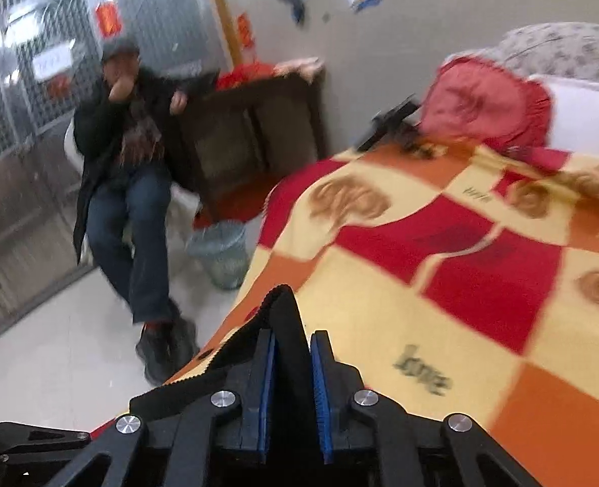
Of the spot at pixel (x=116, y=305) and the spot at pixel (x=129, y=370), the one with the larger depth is the spot at pixel (x=116, y=305).
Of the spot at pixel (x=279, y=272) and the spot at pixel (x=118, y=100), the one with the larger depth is the spot at pixel (x=118, y=100).
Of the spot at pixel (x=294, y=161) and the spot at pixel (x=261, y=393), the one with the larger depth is the spot at pixel (x=294, y=161).
